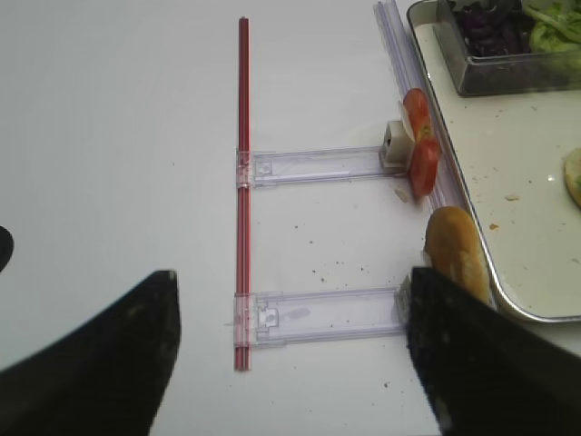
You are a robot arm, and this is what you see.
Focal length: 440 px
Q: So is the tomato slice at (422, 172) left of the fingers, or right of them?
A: It's right for the tomato slice at (422, 172).
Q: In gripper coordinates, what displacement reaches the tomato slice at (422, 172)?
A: Go 10.4 cm to the right, 3.9 cm down and 22.9 cm forward.
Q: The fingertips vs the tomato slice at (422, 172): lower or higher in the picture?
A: The fingertips are lower in the picture.
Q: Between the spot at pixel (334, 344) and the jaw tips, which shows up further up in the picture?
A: The jaw tips are further up in the picture.
